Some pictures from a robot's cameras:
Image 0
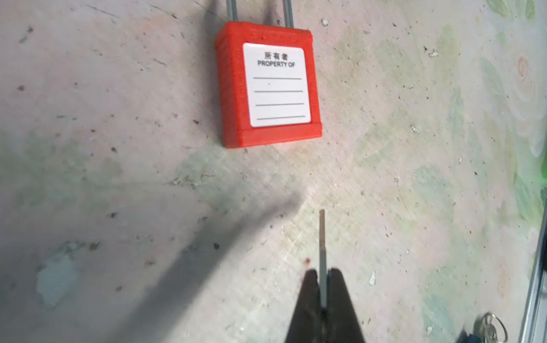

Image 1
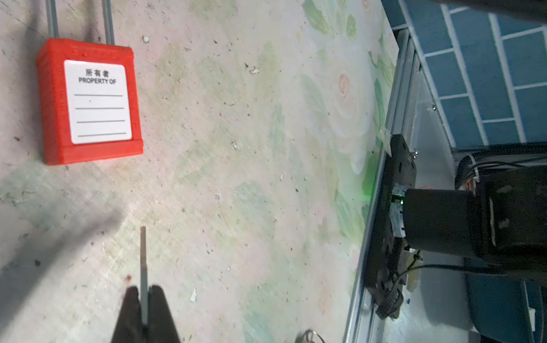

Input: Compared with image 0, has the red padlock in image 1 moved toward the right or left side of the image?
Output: left
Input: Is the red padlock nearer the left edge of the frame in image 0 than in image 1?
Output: no
